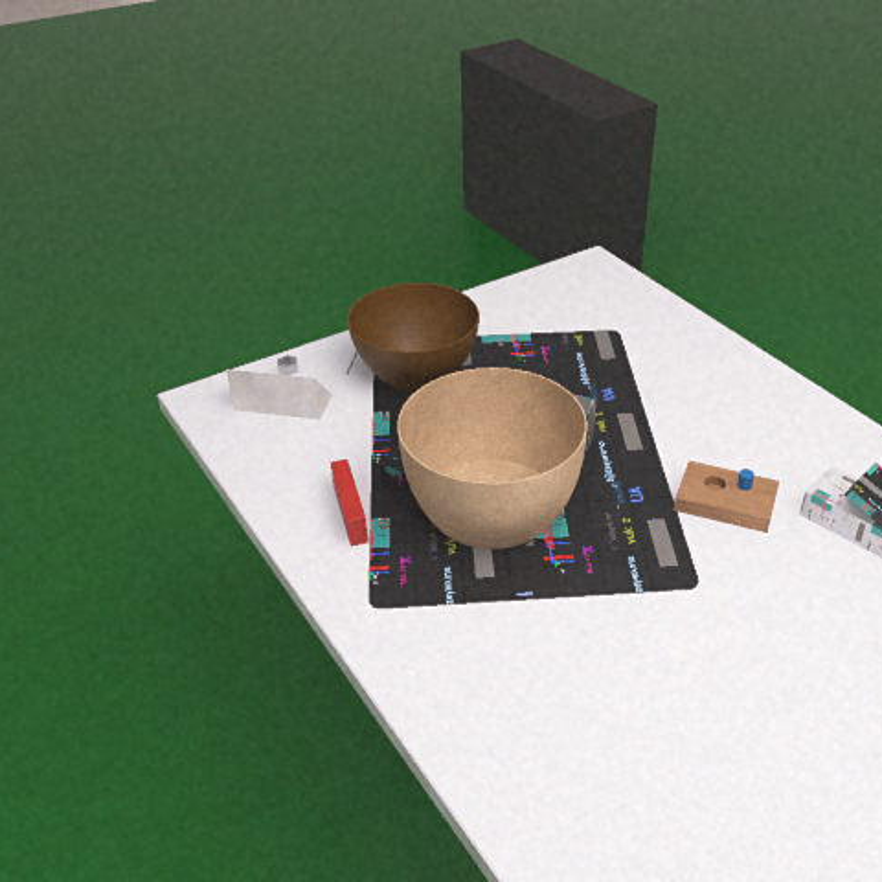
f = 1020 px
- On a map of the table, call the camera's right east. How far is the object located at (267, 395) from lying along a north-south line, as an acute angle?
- 76 degrees
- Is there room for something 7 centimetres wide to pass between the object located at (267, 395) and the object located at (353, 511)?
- yep
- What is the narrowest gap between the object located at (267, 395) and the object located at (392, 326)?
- 6 centimetres
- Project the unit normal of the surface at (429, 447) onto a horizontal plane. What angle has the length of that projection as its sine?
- 73 degrees
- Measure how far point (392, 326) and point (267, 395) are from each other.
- 20 centimetres
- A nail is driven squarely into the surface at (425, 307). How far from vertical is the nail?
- 71 degrees
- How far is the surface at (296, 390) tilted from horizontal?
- 90 degrees
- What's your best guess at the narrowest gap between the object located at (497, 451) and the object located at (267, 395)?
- 17 centimetres
